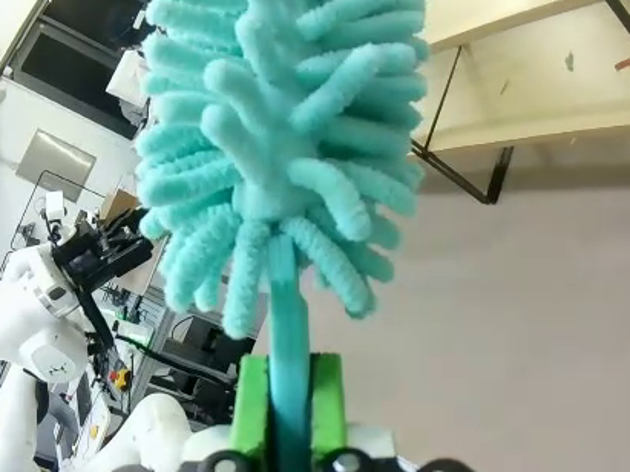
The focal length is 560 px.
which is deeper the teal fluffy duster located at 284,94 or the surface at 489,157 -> The surface at 489,157
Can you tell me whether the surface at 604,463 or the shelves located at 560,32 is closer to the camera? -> The surface at 604,463
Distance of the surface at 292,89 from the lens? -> About 116 mm
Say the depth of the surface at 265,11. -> About 112 mm
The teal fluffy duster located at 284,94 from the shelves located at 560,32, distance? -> About 655 mm
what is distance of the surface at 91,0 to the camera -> About 5921 mm
